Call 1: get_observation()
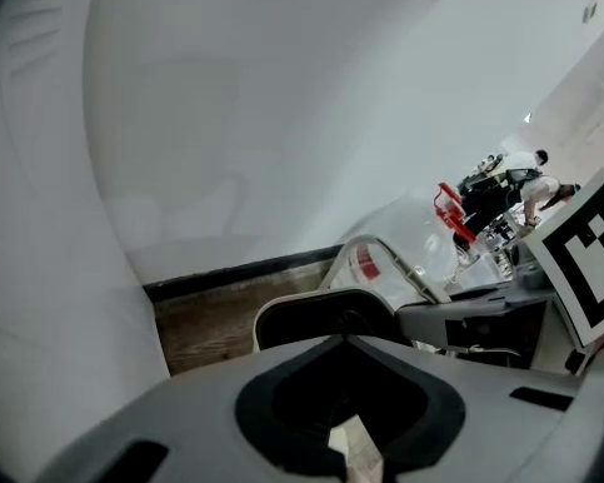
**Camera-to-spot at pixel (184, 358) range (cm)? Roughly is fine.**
It's 43 cm away.

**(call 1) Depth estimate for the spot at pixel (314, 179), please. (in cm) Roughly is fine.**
Close to 37 cm.

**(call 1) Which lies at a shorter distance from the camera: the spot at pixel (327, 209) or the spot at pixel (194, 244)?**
Should be the spot at pixel (194, 244).

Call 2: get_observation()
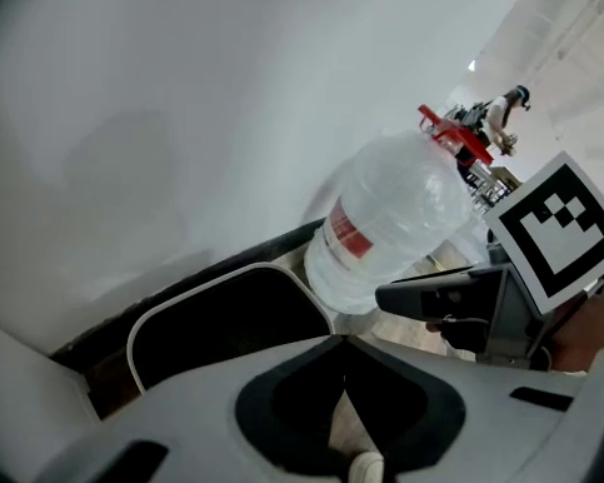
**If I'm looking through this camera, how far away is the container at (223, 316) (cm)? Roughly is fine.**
It's roughly 27 cm from the lens.

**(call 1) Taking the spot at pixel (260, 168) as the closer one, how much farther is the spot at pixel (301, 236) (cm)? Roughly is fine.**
Something like 25 cm.

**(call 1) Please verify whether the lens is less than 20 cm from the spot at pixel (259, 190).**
No

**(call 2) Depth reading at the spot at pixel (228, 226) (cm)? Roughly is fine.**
It's about 34 cm away.

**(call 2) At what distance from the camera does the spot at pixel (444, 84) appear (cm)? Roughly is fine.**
It's about 45 cm away.

